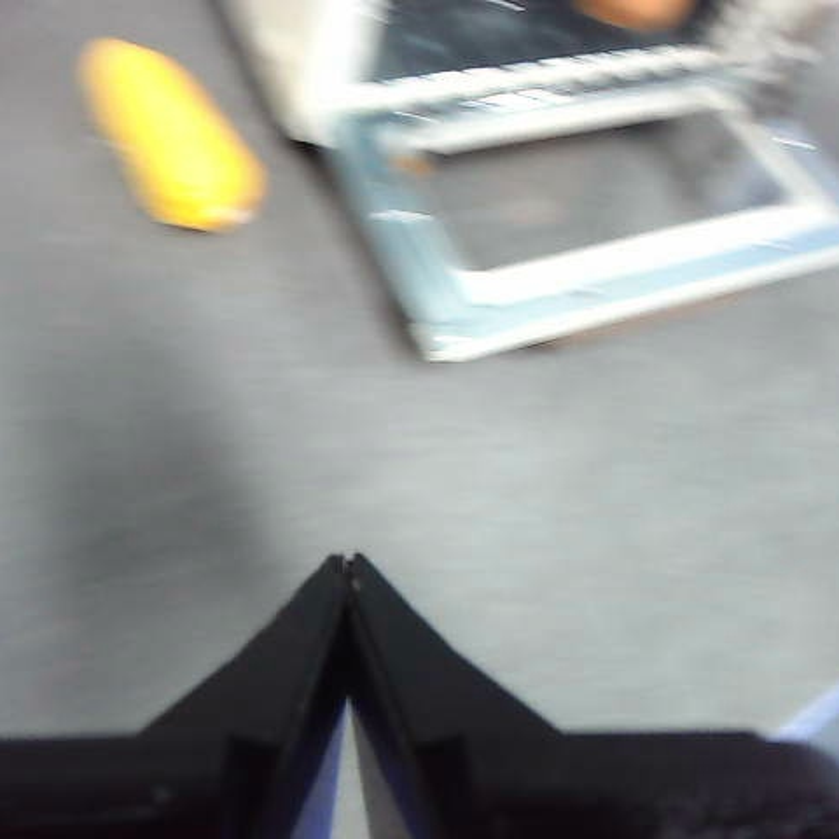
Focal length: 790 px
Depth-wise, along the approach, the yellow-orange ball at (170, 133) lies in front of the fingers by 13.1 in.
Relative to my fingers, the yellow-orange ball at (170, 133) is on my left.
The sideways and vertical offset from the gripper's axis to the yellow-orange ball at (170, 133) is 3.6 in to the left and 2.6 in up.
